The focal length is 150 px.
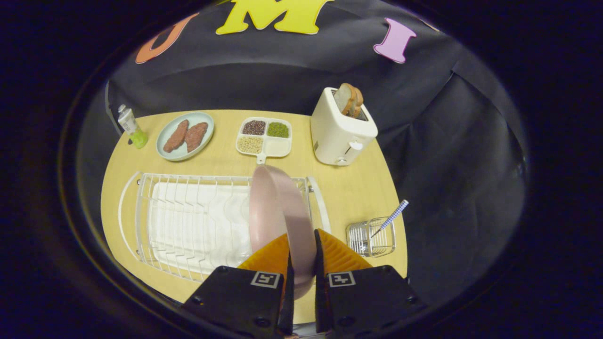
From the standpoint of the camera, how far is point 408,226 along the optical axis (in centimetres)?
72.2

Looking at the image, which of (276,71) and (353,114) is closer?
(353,114)

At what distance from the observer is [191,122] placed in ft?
1.32

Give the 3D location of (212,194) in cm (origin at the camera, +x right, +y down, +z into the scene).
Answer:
(-22.9, 5.9, 31.7)

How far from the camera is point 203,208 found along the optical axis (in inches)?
11.51

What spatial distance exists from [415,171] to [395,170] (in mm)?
157

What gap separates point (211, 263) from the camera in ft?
0.72

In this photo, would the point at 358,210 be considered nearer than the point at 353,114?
No

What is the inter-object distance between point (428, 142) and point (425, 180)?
0.24m

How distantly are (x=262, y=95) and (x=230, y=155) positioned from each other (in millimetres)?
316

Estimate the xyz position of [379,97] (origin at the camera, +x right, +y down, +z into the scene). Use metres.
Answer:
(0.350, -0.414, 0.565)

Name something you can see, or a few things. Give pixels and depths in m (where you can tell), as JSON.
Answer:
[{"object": "divided tray", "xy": [264, 136], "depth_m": 0.447}, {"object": "plate", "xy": [275, 207]}, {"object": "dish rack", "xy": [188, 226], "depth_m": 0.251}, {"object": "small wire basket", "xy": [373, 241]}, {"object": "worktop", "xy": [353, 193], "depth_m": 0.435}, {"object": "toaster", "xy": [341, 129], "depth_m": 0.326}]

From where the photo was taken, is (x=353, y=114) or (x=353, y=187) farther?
(x=353, y=187)

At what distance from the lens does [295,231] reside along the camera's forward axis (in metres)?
0.10

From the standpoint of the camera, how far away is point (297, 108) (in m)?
0.60

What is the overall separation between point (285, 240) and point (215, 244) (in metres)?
0.25

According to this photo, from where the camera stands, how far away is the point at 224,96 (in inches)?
18.10

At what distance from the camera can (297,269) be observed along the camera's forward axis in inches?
3.35
